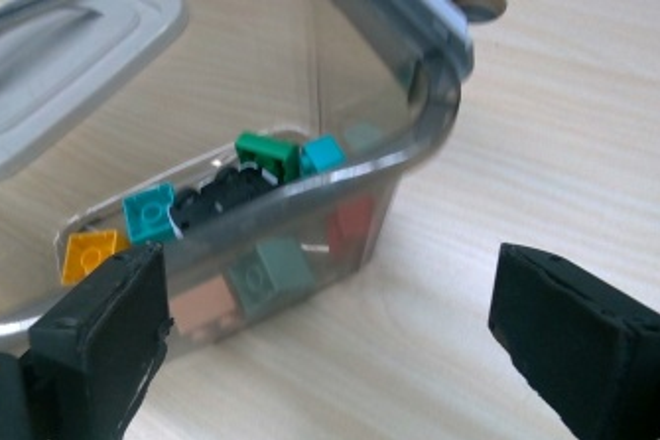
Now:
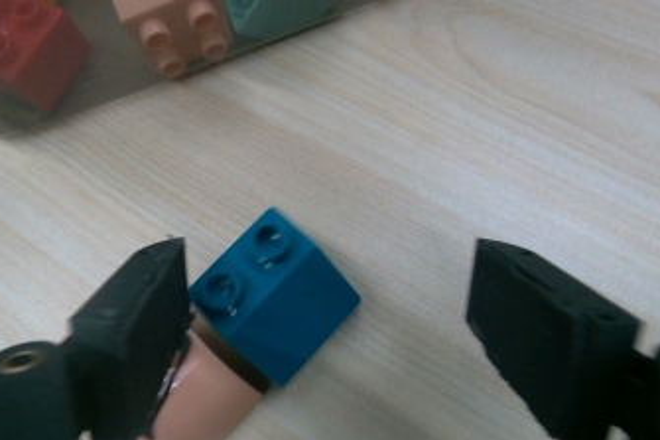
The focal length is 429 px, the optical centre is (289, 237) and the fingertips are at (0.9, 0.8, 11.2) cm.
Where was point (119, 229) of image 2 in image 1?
out of view
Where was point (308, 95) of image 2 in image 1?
[294, 350]
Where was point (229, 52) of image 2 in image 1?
[246, 323]
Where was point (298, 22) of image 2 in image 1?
[289, 302]
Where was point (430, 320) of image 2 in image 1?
out of view
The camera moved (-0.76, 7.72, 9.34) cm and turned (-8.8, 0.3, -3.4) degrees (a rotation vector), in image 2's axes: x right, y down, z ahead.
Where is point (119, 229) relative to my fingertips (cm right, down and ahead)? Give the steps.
Match in image 1: out of view, so can't triangulate
Estimated depth ≈ 14.5 cm
Right of the camera = (x - centre x) * depth / focal length = (119 - 289) * 14.5 / 429 = -5.7 cm
Down from the camera = (y - centre y) * depth / focal length = (229 - 237) * 14.5 / 429 = -0.3 cm
From the fingertips = (right, down, depth) - fingertips = (-5.7, -0.3, 14.5) - (0.9, 0.8, 11.2) = (-6.6, -1.1, 3.3) cm
Between the fingers? no
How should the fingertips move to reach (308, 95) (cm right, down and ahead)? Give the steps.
Match in image 1: (294, 350)
Lens distortion: small
With the camera's turn undone = (294, 350) rotated by (8.8, -0.3, 3.4) degrees = (287, 282)
Parallax in y = 282 - 95 = 187 px
Pixels from centre = 282 - 237 = 45 px
Depth = (focal length * move down - pixels from centre * move ahead) / parallax = (429 * 7.72 - 45 * 9.34) / 187 = (3311.88 - 420.3) / 187 = 2891.58 / 187 = 15.5 cm
Right of the camera = (x - centre x) * depth / focal length = (308 - 289) * 15.5 / 429 = 0.7 cm
Down from the camera = (y - centre y) * depth / focal length = (95 - 237) * 15.5 / 429 = -5.1 cm
From the fingertips = (right, down, depth) - fingertips = (0.7, -5.1, 15.5) - (0.9, 0.8, 11.2) = (-0.2, -5.9, 4.3) cm
Between the fingers? no
